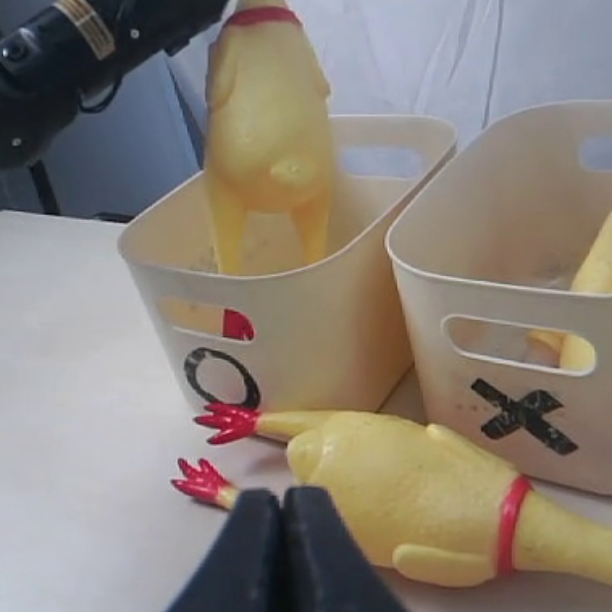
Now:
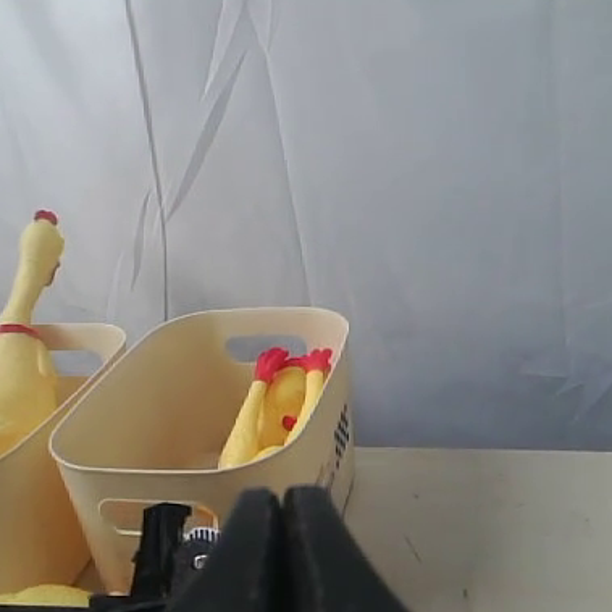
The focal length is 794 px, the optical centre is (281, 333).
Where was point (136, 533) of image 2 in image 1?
[482, 358]
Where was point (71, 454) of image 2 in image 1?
[403, 261]
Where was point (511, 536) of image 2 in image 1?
out of view
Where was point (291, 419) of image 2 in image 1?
out of view
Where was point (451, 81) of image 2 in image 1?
out of view
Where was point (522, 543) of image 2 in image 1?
out of view
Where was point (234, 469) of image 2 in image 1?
out of view
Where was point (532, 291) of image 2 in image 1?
out of view
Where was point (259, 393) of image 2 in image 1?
out of view
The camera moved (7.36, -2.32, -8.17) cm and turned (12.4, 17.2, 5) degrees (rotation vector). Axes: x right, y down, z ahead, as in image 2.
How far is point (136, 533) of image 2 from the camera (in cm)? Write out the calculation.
Same point in image 1: (482, 358)
Lens distortion: small
With the camera's turn undone = (482, 358) rotated by (-12.4, -17.2, -5) degrees = (250, 524)
Parallax in x = 250 − 136 = 114 px
Pixels from centre = 250 − 281 = -31 px
Depth = (focal length × move right − pixels from centre × move ahead) ÷ parallax = (794 × 7.36 − (-31) × (-8.17)) ÷ 114 = (5843.84 − 253.27) ÷ 114 = 5590.57 ÷ 114 = 49.0 cm
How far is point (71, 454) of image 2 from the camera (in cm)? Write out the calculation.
Same point in image 1: (403, 261)
Lens distortion: small
With the camera's turn undone = (403, 261) rotated by (-12.4, -17.2, -5) degrees = (163, 435)
Parallax in x = 163 − 71 = 92 px
Pixels from centre = 163 − 281 = -118 px
Depth = (focal length × move right − pixels from centre × move ahead) ÷ parallax = (794 × 7.36 − (-118) × (-8.17)) ÷ 92 = (5843.84 − 964.06) ÷ 92 = 4879.78 ÷ 92 = 53.0 cm
